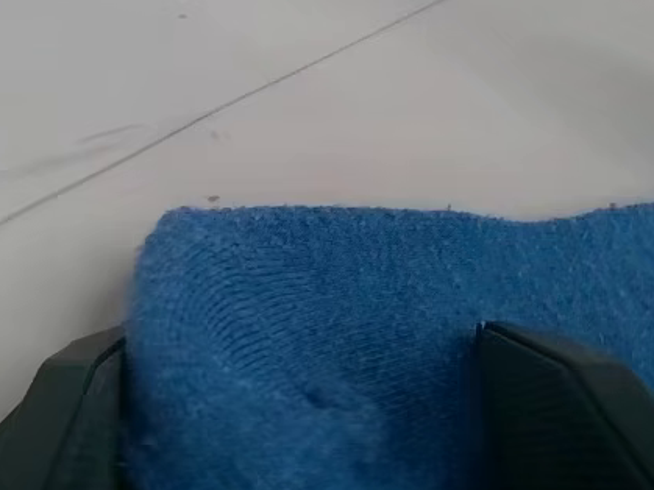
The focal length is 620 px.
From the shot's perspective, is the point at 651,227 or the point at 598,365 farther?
the point at 651,227

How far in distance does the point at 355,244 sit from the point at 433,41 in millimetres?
106

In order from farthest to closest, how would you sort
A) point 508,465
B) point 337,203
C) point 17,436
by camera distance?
point 337,203 → point 508,465 → point 17,436

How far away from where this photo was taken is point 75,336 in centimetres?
8.8

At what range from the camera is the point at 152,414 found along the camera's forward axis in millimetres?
76

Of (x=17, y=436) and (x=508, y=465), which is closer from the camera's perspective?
(x=17, y=436)

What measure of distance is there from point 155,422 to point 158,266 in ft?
0.085

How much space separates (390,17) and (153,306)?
0.143 meters

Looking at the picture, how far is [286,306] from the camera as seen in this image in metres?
0.097

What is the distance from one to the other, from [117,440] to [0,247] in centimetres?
5.3

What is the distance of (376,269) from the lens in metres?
0.106

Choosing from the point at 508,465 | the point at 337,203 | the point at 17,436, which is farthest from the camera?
the point at 337,203

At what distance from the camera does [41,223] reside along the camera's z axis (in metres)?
0.112

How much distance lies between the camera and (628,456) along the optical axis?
65 mm

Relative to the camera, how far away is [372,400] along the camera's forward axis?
0.311 ft

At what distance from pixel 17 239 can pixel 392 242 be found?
2.69 inches

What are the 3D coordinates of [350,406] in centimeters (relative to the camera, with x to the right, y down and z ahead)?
(0.4, 2.5, 9.3)

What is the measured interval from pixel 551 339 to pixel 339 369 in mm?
31

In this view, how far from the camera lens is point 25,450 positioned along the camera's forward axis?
2.30 inches

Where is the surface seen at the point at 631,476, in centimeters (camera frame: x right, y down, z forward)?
(3.1, 2.4, 6.4)

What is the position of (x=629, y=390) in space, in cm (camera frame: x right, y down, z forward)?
(3.5, 1.7, 7.3)

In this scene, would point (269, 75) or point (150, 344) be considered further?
point (269, 75)

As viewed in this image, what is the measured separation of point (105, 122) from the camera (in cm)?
14.0
